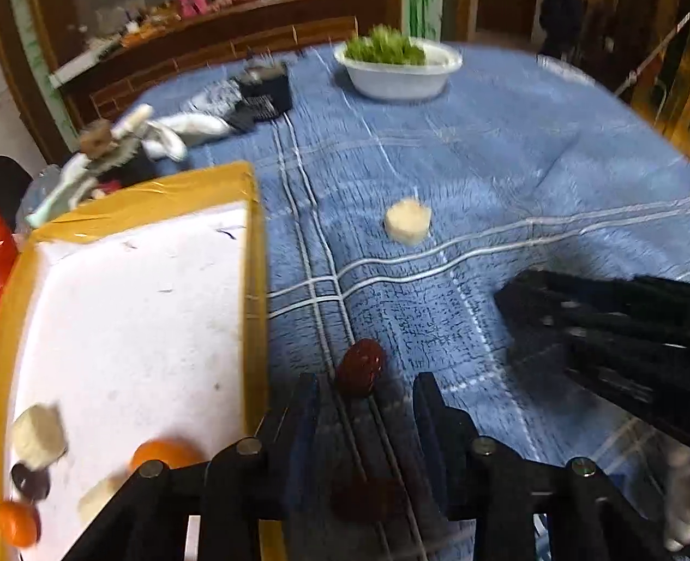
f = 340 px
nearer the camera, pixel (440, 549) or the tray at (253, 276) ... pixel (440, 549)
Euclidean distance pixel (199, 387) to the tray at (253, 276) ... 6.8 cm
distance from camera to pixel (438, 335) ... 17.3 cm
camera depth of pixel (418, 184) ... 24.7 cm
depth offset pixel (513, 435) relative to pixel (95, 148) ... -7.3 cm
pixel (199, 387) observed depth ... 16.5 cm
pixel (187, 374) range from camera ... 17.0 cm
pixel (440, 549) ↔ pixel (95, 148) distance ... 35.7 cm
